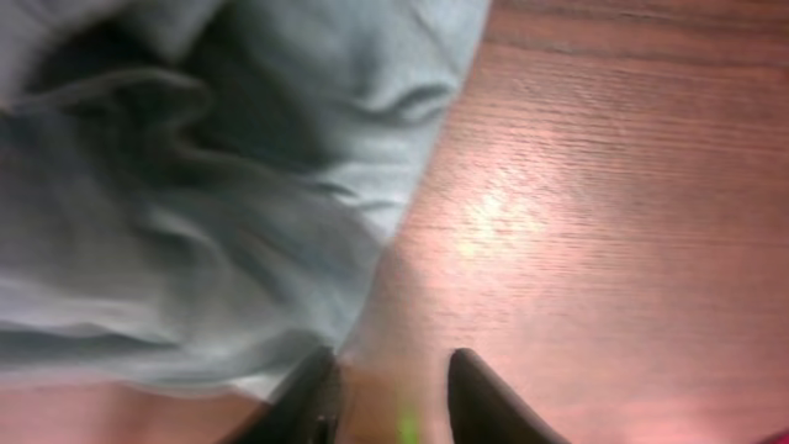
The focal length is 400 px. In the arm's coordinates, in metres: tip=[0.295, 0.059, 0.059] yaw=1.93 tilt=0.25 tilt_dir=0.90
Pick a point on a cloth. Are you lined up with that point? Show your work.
Cloth: at (220, 123)
Where the gripper would land: (369, 214)
Offset right in the image ≈ -0.044 m
Offset up in the image ≈ 0.038 m
Image right, in the arm's axes = (cos(yaw), sin(yaw)) = (cos(1.93), sin(1.93)) = (-0.352, 0.936)
Image up, in the arm's axes = (-sin(yaw), cos(yaw)) = (-0.936, -0.352)
Move = offset right × image right + offset up × image up = -0.044 × (-0.352, 0.936) + 0.038 × (-0.936, -0.352) = (-0.020, -0.055) m
Target = tip + move = (0.295, 0.059) + (-0.020, -0.055) = (0.275, 0.004) m
Length of the move = √((-0.020)² + (-0.055)²) = 0.059 m
Lined up (within 0.02 m)? 0.059 ≥ 0.02, so no
